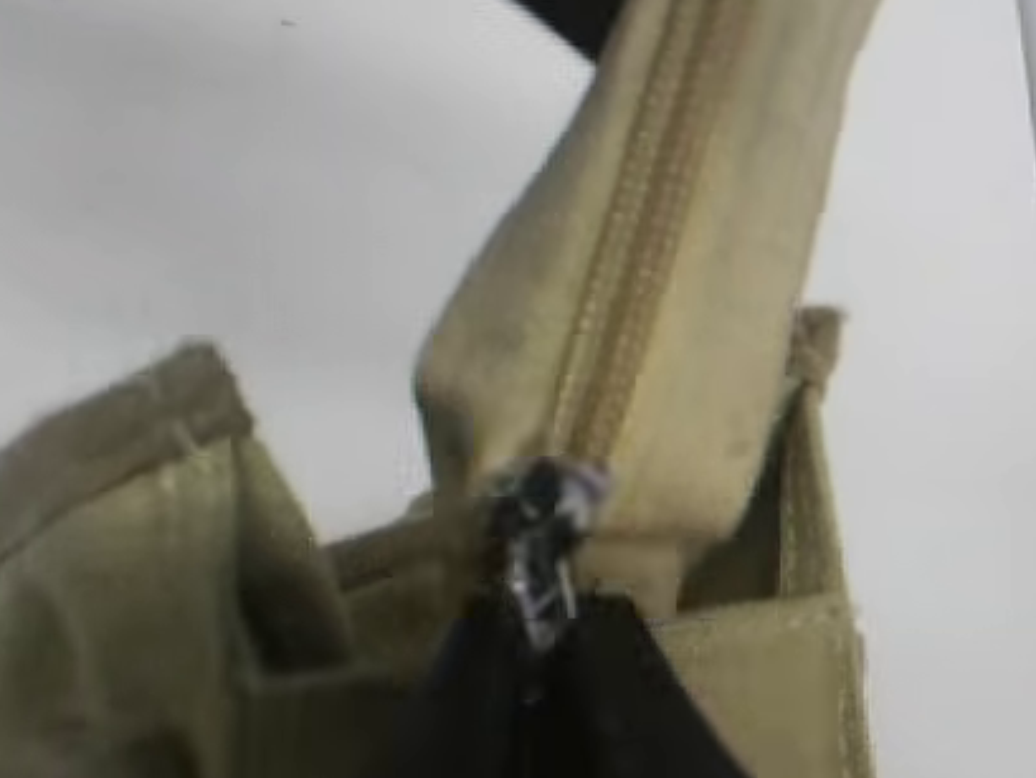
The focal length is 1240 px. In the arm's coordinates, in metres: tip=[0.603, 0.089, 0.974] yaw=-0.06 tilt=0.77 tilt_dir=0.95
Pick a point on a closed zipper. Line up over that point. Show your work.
Closed zipper: pixel (657, 196)
Spot straight below the gripper: (137, 710)
Gap right in the image ≈ -0.001 m
Gap up in the image ≈ 0.045 m
Image right, in the arm's axes = (cos(yaw), sin(yaw)) = (cos(-0.06), sin(-0.06)) = (0.998, -0.060)
Image up, in the arm's axes = (-sin(yaw), cos(yaw)) = (0.060, 0.998)
Move = gap right × image right + gap up × image up = -0.001 × (0.998, -0.060) + 0.045 × (0.060, 0.998) = (0.002, 0.045) m
Goal = tip + move = (0.603, 0.089) + (0.002, 0.045) = (0.605, 0.134) m
Length of the move = √(0.002² + 0.045²) = 0.045 m
Already lined up (within 0.02 m)? 0.045 ≥ 0.02, so no
